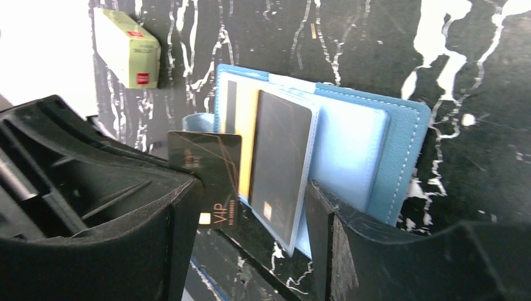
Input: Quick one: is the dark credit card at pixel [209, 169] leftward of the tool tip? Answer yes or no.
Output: yes
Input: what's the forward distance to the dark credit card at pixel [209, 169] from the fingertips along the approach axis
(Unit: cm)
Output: approx. 3.8 cm
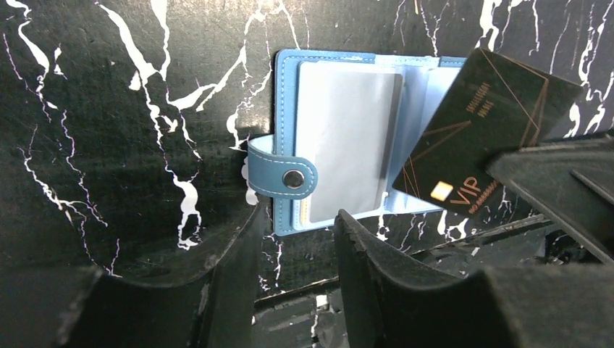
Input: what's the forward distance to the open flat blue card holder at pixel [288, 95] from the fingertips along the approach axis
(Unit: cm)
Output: approx. 5.0 cm
